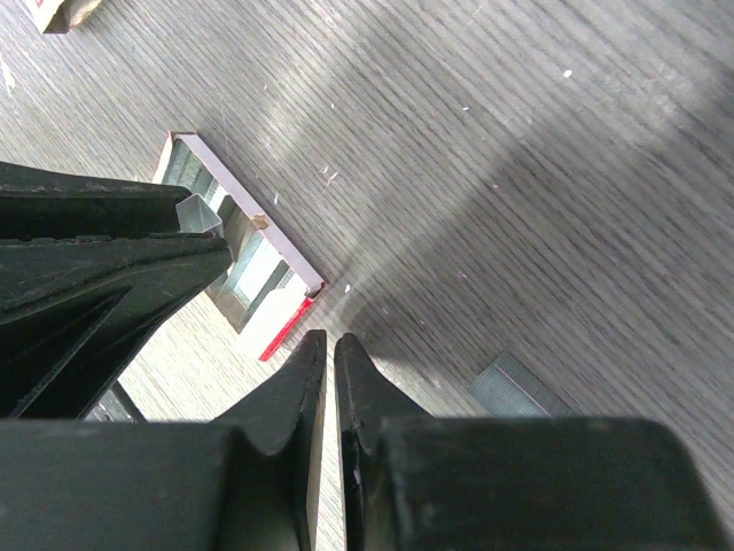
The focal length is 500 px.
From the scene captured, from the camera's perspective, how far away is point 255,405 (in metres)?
0.087

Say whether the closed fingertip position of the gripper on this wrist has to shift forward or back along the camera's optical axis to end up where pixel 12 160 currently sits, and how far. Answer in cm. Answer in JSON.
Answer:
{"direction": "forward", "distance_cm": 9.4}

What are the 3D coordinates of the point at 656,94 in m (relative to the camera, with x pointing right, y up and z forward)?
(0.051, 0.032, 0.090)

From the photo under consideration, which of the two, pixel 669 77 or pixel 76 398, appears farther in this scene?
pixel 76 398

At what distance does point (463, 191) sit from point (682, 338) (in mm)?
53

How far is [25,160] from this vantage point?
0.768ft

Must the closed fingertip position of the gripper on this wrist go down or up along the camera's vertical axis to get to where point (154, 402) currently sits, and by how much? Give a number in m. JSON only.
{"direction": "down", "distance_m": 0.045}

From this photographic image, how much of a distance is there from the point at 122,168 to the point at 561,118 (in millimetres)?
162

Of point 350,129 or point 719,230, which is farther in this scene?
point 350,129

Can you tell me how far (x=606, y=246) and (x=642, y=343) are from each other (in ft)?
0.073

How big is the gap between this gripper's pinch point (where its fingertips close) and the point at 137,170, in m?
0.103

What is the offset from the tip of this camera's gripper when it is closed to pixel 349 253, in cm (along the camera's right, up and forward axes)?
(0.7, 2.6, -0.8)

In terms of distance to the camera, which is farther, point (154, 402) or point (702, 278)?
point (154, 402)

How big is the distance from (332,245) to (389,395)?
0.061 m

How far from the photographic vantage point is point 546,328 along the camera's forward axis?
116 millimetres

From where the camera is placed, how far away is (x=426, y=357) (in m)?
0.138

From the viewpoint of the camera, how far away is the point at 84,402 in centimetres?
12.2

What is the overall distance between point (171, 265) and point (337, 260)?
0.046 metres

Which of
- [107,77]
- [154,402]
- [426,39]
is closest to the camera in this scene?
[426,39]

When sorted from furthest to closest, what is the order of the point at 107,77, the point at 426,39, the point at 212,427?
1. the point at 107,77
2. the point at 426,39
3. the point at 212,427

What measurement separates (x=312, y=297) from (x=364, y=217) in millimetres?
29

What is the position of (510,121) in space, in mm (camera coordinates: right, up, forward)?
(30, 32, 105)

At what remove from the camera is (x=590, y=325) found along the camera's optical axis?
4.34 inches

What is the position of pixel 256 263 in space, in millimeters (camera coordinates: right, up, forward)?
(-35, 4, 156)

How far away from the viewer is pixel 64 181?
112 mm

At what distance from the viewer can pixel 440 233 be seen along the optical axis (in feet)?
0.403

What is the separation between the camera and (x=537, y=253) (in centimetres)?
11.1
